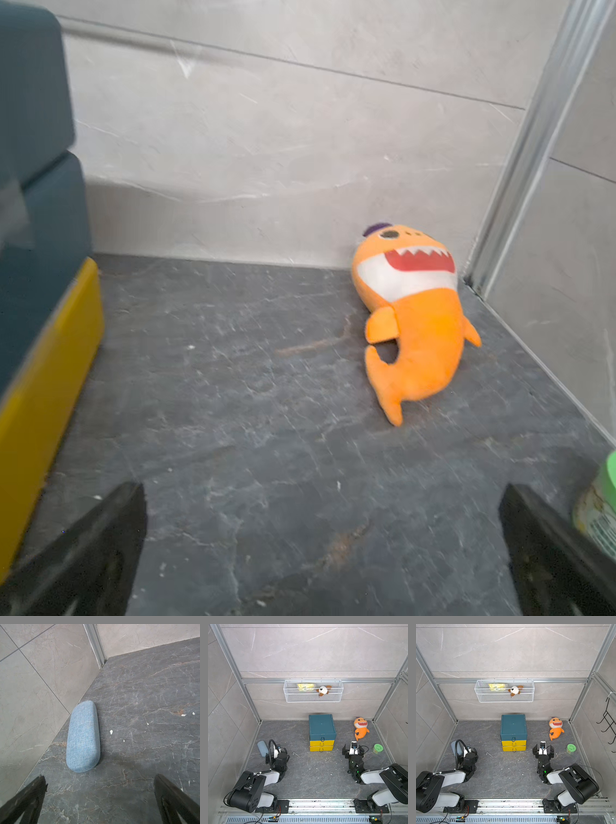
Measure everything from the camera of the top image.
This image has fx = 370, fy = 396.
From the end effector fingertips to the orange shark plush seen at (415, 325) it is 26.8 centimetres.
